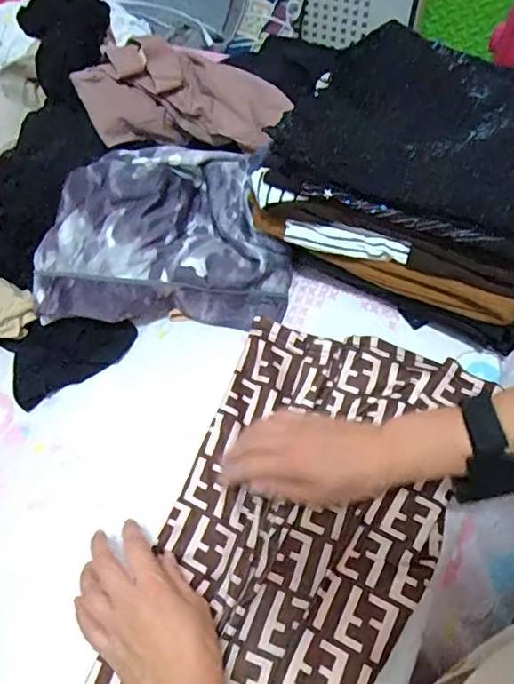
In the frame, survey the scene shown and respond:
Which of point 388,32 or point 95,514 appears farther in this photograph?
point 388,32

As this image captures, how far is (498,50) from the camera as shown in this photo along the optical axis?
93.8cm

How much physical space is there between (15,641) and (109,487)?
5.76 inches

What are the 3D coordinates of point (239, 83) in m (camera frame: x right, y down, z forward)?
(-0.022, -0.327, 0.662)

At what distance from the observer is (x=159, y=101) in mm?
649

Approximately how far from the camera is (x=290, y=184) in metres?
0.522

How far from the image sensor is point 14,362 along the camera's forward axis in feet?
1.930

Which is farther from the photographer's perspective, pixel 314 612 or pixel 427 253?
pixel 427 253

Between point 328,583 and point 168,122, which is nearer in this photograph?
point 328,583

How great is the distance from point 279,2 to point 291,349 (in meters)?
0.959

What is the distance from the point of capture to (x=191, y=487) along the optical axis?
488 millimetres

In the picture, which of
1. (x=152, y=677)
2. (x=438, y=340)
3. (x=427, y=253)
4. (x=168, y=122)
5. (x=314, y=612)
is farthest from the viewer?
(x=168, y=122)

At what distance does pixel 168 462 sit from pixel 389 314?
28.2 centimetres

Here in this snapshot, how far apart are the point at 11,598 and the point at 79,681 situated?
0.326 feet

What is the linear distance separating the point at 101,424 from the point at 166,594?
223mm

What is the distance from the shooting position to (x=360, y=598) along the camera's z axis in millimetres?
418

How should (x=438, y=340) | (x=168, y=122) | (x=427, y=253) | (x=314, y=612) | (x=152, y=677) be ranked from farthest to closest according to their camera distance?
(x=168, y=122) → (x=438, y=340) → (x=427, y=253) → (x=314, y=612) → (x=152, y=677)

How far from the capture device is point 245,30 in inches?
43.15

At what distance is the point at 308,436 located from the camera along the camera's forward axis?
42.8cm

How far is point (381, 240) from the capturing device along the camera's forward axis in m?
0.508

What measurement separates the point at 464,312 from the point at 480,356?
6.4cm

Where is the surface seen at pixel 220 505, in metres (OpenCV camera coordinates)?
(-0.033, 0.151, 0.484)

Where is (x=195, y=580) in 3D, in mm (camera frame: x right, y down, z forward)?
(-53, 206, 452)
